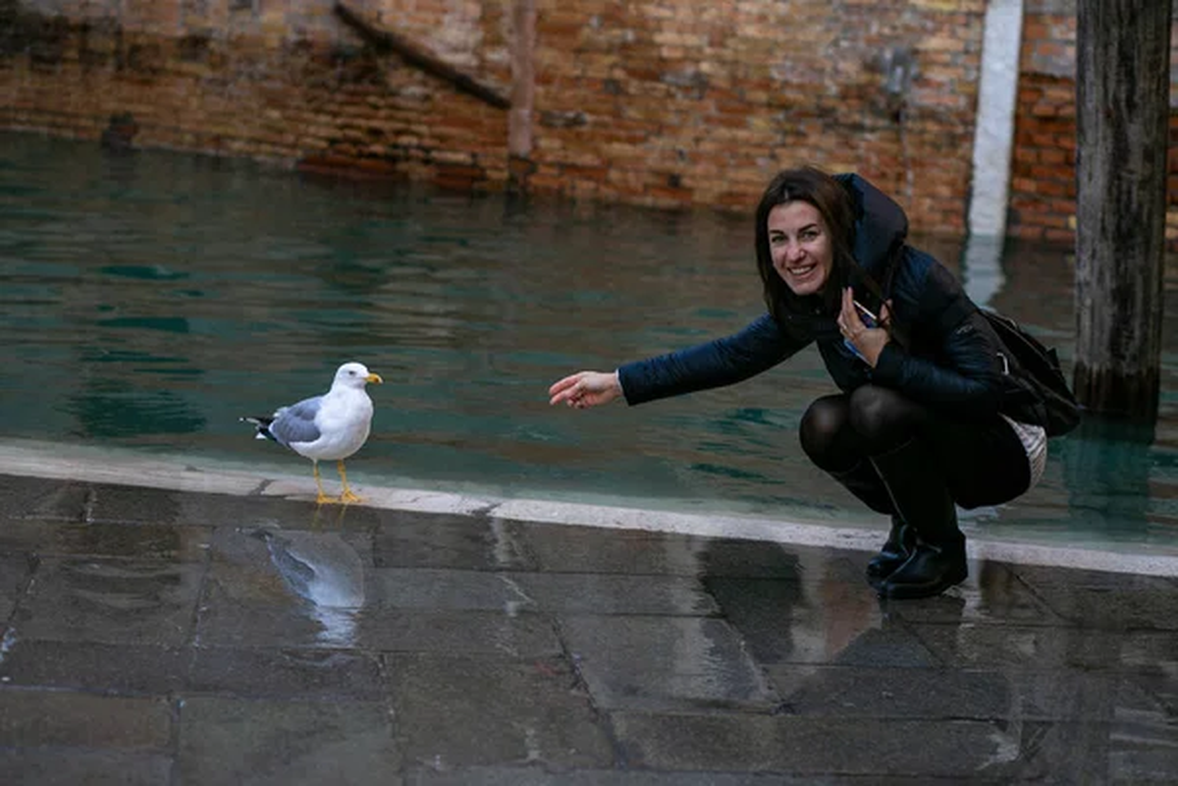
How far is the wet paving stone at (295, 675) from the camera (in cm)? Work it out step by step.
Edge pixels: (188, 673), (378, 675)
Actual span ≈ 38.8 cm
Span in the image = √((378 - 188)² + (675 - 673)²) = 190 px
Focal length ≈ 1830 px
Distance = focal length × actual span / span in the image = 1830 × 38.8 / 190 = 373.7 cm
